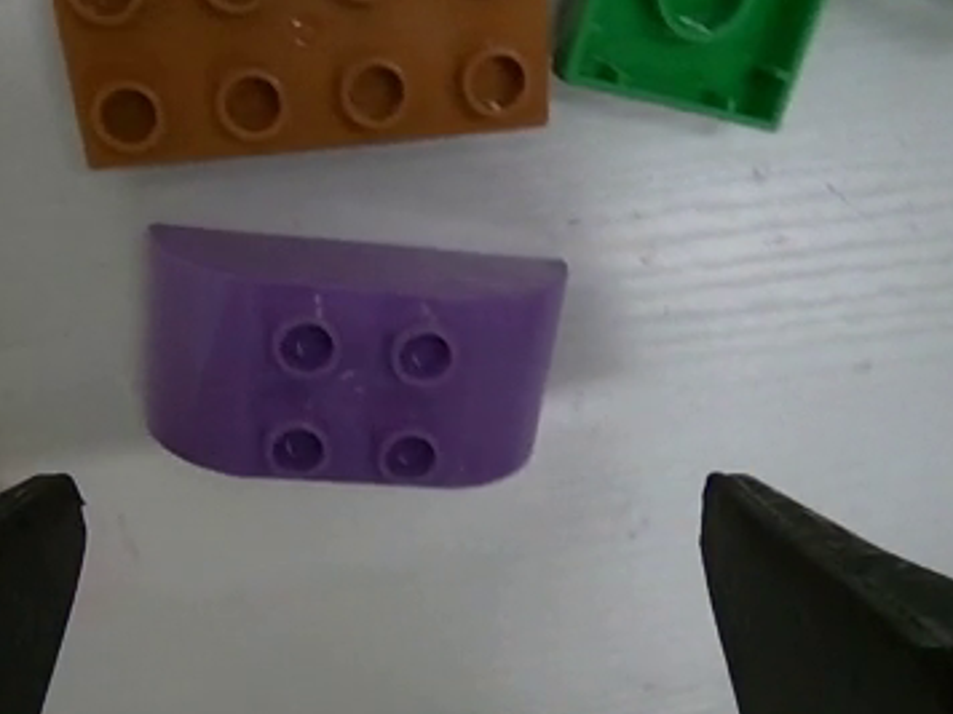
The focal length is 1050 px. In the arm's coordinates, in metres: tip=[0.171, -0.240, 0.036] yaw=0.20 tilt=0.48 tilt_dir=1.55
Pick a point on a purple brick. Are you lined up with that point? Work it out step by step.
Purple brick: at (306, 357)
Where the gripper would land: (382, 484)
Gap right in the picture ~ -0.010 m
Gap up in the picture ~ 0.019 m
Picture right, in the arm's axes = (cos(yaw), sin(yaw)) = (cos(0.20), sin(0.20)) = (0.980, 0.199)
Picture up, in the arm's axes = (-sin(yaw), cos(yaw)) = (-0.199, 0.980)
Move = gap right * picture right + gap up * picture up = -0.010 * (0.980, 0.199) + 0.019 * (-0.199, 0.980) = (-0.014, 0.017) m
Goal = tip + move = (0.171, -0.240) + (-0.014, 0.017) = (0.157, -0.223) m
Distance to move = sqrt((-0.014)**2 + 0.017**2) = 0.022 m
Lined up (within 0.02 m)? 0.022 >= 0.02, so no
